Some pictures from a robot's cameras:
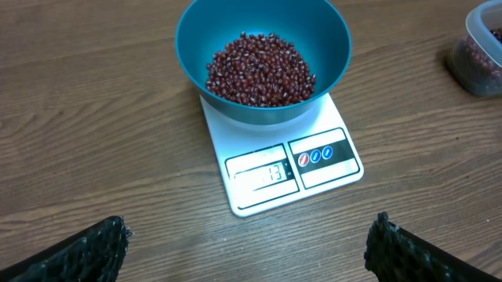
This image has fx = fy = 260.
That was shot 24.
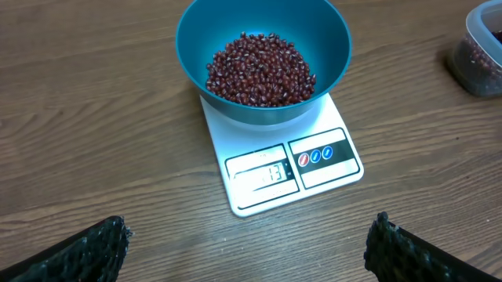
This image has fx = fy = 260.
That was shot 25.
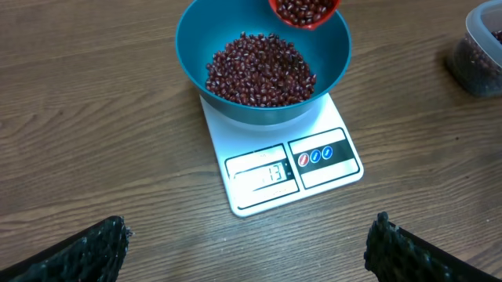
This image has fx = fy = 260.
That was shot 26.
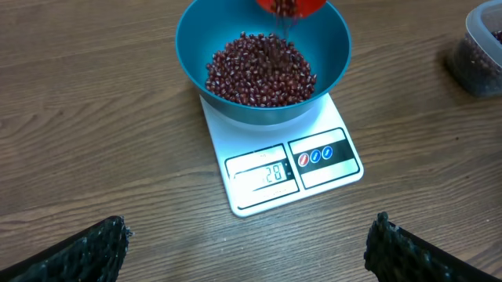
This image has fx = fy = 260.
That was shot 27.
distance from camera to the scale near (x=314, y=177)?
About 275 mm

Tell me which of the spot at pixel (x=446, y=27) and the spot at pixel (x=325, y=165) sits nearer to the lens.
The spot at pixel (x=325, y=165)

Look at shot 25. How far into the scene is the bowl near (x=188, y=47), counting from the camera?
About 254 mm

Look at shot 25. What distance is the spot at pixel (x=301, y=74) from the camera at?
About 293 mm

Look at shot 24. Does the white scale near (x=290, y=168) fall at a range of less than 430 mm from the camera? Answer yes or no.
Yes

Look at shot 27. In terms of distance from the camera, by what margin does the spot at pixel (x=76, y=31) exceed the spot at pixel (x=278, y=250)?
About 119 mm

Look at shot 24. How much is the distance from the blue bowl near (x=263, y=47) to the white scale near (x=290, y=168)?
About 149 mm

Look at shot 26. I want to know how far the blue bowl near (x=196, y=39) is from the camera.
About 271 mm

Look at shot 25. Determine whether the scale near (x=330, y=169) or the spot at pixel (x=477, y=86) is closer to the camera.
The scale near (x=330, y=169)

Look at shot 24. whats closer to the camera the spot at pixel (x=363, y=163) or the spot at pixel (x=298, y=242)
The spot at pixel (x=298, y=242)

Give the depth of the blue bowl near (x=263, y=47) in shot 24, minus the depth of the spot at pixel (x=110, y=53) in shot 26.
-52 mm

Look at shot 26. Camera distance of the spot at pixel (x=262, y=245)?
About 258 mm

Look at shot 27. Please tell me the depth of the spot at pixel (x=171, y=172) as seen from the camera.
About 288 mm

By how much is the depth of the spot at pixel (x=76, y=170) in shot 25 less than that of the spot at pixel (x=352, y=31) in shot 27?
107 mm

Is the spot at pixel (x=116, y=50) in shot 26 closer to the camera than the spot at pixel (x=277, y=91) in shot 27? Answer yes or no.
No

